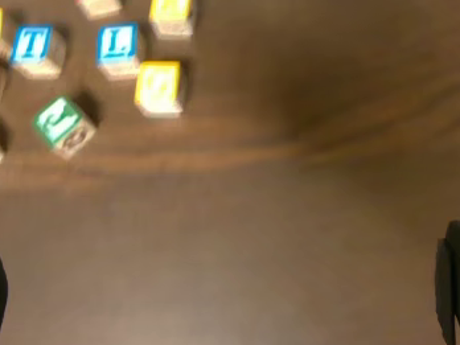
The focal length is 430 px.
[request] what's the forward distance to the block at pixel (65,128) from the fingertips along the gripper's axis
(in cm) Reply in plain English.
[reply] The fingertips would draw level with the block at pixel (65,128) after a forward move of 20.8 centimetres.
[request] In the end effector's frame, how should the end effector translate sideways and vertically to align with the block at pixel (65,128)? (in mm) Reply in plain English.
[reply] The alignment correction needed for the block at pixel (65,128) in the end effector's frame is 107 millimetres to the left and 69 millimetres down.
